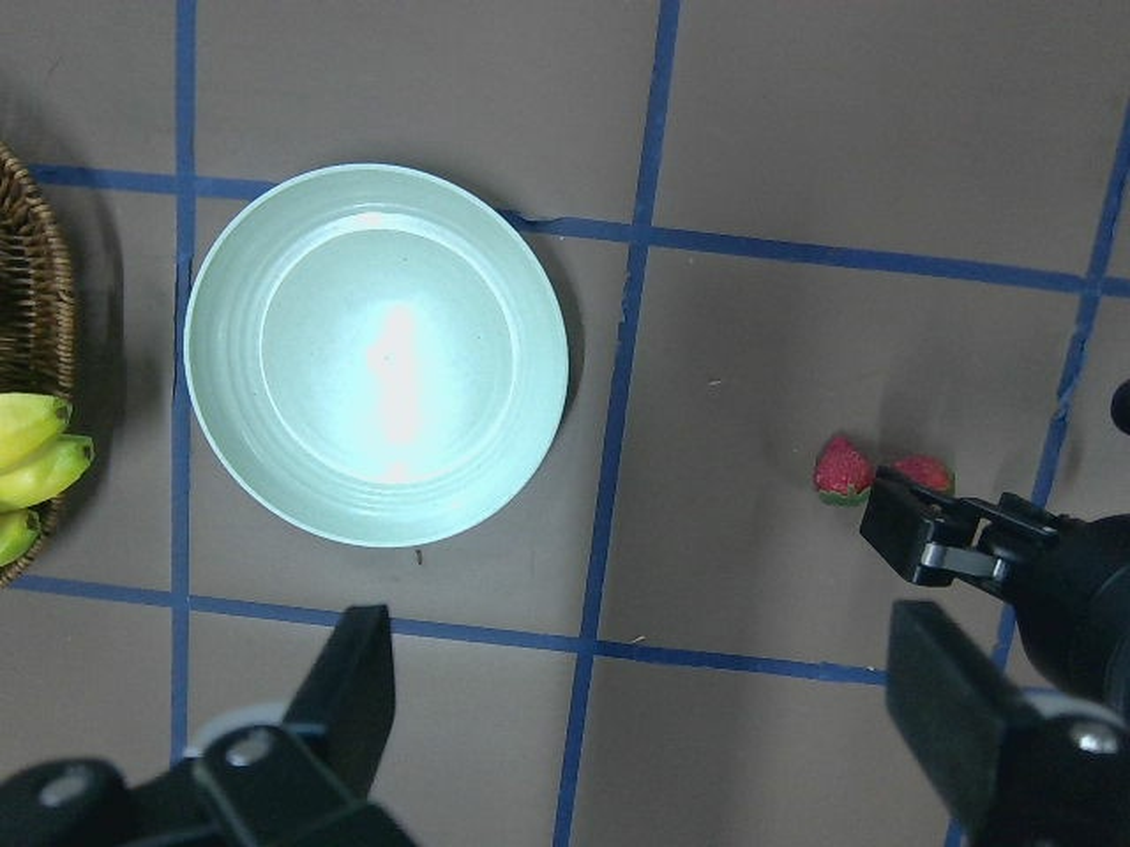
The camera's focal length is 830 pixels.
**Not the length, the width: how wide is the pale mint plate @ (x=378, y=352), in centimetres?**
19.8 cm.

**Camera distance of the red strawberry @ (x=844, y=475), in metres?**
0.433 m.

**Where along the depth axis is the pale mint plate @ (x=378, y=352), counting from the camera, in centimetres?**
44.1 cm.

